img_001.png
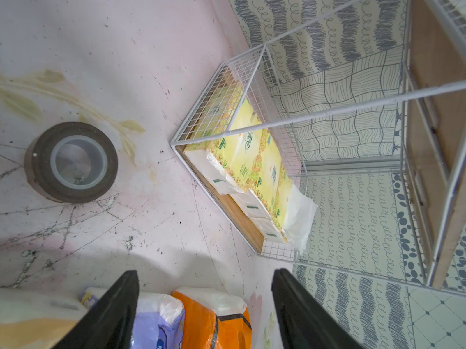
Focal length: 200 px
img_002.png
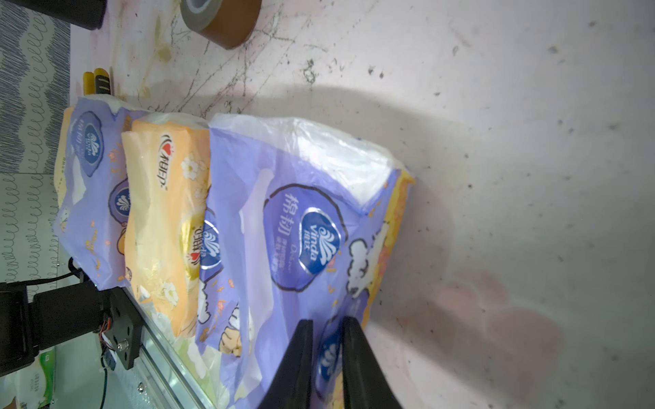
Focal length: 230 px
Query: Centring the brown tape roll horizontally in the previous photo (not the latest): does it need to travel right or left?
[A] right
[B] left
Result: [A]
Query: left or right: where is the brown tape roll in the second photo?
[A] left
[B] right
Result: [A]
